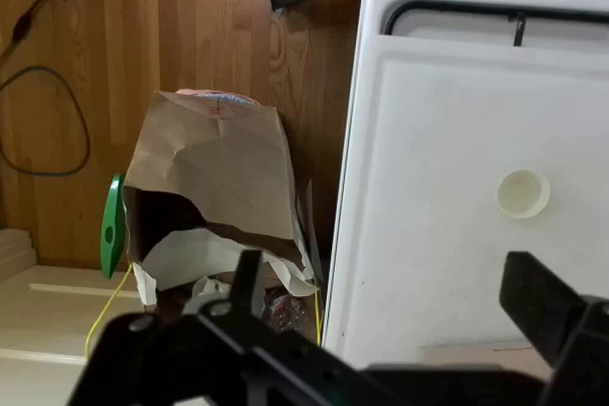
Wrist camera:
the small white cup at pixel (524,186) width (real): 48 millimetres.
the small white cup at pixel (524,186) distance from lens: 398 millimetres.
